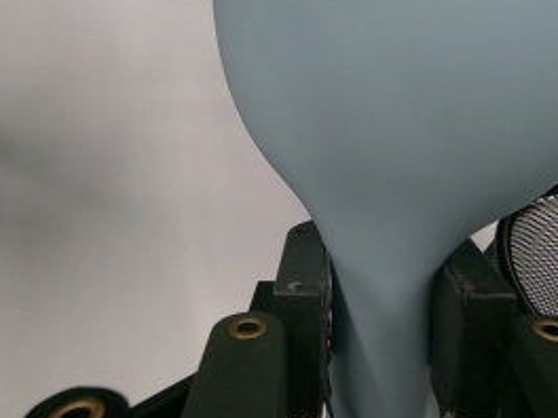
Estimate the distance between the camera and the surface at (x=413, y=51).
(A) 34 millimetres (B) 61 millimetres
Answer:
B
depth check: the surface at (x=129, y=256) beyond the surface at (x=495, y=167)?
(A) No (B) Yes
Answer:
B
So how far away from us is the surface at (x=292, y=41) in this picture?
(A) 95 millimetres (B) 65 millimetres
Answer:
B
